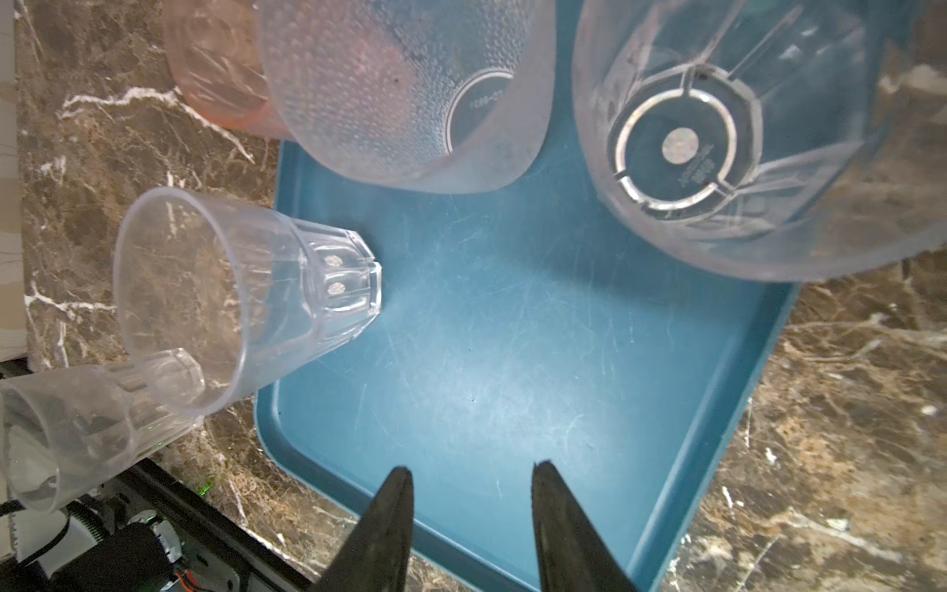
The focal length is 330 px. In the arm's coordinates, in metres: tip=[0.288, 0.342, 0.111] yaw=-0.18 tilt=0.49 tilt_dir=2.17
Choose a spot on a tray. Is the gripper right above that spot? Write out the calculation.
Tray: at (547, 342)
Going straight down, the gripper lands at: (529, 371)
Offset right in the image ≈ 0.009 m
Offset up in the image ≈ 0.016 m
Image right, in the arm's axes = (cos(yaw), sin(yaw)) = (cos(-0.18), sin(-0.18)) = (0.984, -0.179)
Image up, in the arm's axes = (-sin(yaw), cos(yaw)) = (0.179, 0.984)
Move = offset right × image right + offset up × image up = 0.009 × (0.984, -0.179) + 0.016 × (0.179, 0.984) = (0.012, 0.014) m
New position = tip + move = (0.288, 0.342) + (0.012, 0.014) = (0.300, 0.356) m
Length of the move = √(0.012² + 0.014²) = 0.018 m
Lined up (within 0.02 m)? 0.018 < 0.02, so yes
